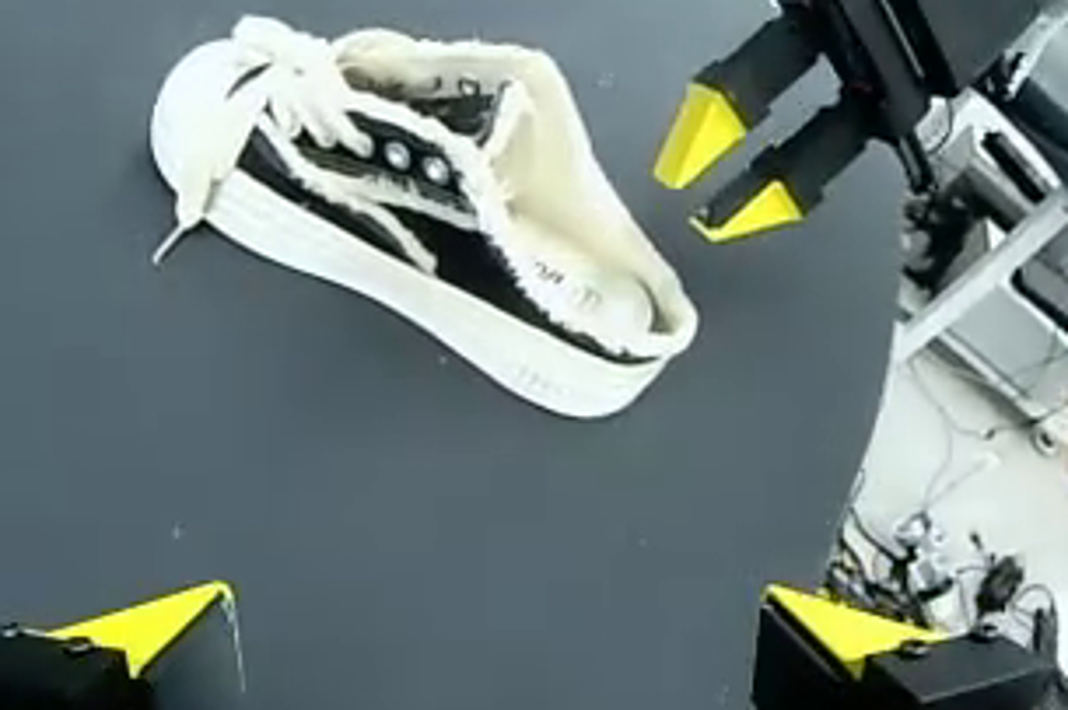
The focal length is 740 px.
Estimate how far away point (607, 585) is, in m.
0.28
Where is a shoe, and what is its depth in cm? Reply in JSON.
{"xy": [397, 166], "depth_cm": 26.0}
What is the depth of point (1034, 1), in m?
0.23
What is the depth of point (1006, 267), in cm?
131.3
